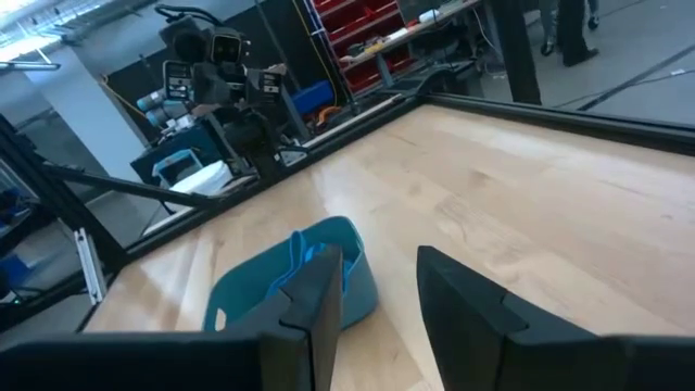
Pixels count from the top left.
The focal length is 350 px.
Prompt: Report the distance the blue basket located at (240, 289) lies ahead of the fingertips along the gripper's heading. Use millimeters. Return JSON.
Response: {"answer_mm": 213}

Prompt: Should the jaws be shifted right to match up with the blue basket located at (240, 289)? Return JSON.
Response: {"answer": false}

